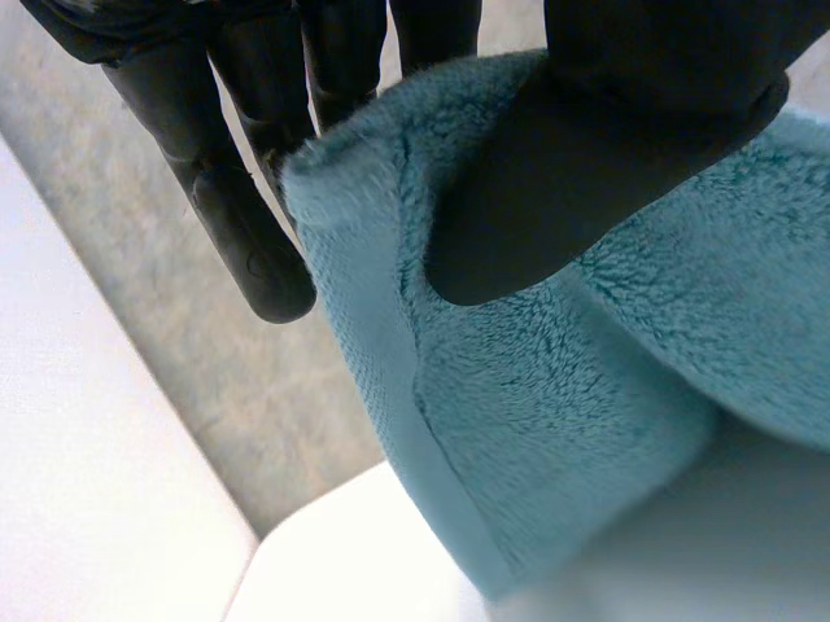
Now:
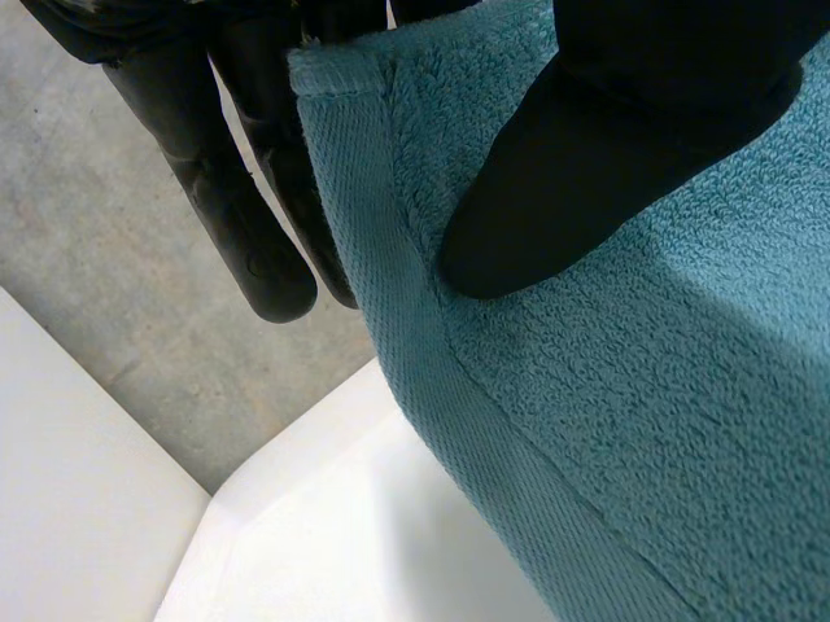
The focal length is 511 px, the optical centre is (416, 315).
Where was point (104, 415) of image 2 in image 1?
[190, 461]
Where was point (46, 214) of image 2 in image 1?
[172, 291]
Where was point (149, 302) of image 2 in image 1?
[238, 371]
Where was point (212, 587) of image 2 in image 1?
out of view
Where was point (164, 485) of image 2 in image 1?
[227, 527]
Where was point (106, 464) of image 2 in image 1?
[189, 505]
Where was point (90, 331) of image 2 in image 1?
[187, 387]
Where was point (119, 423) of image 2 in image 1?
[200, 468]
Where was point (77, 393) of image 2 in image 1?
[173, 440]
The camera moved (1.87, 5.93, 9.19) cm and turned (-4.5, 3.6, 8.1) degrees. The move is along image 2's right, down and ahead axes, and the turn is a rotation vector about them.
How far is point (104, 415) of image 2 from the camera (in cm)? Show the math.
In image 1: (190, 461)
Lens distortion: small
Corrected for the turn = (190, 461) rotated by (4.5, -3.6, -8.1) degrees = (177, 455)
Disparity in x = 177 - 104 = 73 px
Pixels from centre = 177 - 416 = -239 px
Depth = (focal length * move right - pixels from centre * move ahead) / disparity = (511 * 1.87 - (-239) * 9.19) / 73 = (955.57 - (-2196.41)) / 73 = 3151.98 / 73 = 43.2 cm
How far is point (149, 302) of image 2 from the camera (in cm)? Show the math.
In image 1: (238, 371)
Lens distortion: small
Corrected for the turn = (238, 371) rotated by (4.5, -3.6, -8.1) degrees = (210, 359)
Disparity in x = 210 - 149 = 61 px
Pixels from centre = 210 - 416 = -206 px
Depth = (focal length * move right - pixels from centre * move ahead) / disparity = (511 * 1.87 - (-206) * 9.19) / 61 = (955.57 - (-1893.14)) / 61 = 2848.71 / 61 = 46.7 cm
